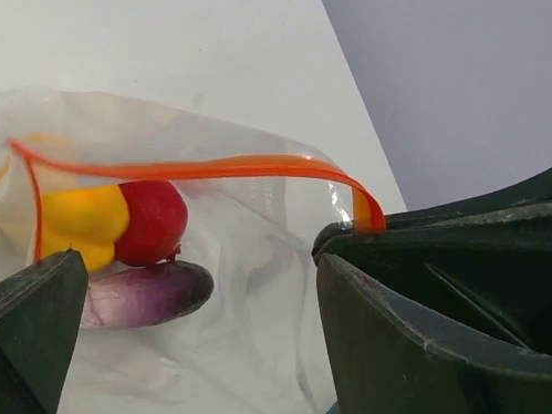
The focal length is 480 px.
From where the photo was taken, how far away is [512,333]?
17.3cm

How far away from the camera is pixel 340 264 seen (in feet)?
0.430

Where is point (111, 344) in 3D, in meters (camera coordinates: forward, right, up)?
(0.354, -0.127, -0.106)

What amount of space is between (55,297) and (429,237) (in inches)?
4.75

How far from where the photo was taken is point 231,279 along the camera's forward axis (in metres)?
0.457

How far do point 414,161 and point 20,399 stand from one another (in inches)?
28.38

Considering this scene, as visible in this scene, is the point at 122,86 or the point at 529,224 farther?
the point at 122,86

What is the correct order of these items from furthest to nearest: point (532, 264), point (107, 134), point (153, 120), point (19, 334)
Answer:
point (153, 120) → point (107, 134) → point (532, 264) → point (19, 334)

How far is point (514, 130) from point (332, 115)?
0.784 ft

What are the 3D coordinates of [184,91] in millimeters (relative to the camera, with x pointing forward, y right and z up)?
(480, -94, 117)

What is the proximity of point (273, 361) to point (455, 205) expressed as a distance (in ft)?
1.086

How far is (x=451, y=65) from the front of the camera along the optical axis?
69.4cm

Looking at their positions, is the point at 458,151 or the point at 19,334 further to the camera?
the point at 458,151

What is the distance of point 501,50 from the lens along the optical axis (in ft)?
2.154

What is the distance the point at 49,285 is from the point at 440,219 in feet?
0.441

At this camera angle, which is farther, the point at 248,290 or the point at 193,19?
the point at 193,19

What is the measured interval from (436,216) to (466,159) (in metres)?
0.581

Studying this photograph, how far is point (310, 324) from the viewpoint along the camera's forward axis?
523 millimetres

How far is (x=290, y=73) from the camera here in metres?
0.626

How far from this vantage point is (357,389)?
10.8cm

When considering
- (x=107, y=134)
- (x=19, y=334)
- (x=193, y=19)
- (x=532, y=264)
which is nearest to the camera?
(x=19, y=334)

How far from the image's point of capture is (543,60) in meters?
0.635

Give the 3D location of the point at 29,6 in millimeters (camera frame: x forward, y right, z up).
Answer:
(375, -205, 168)
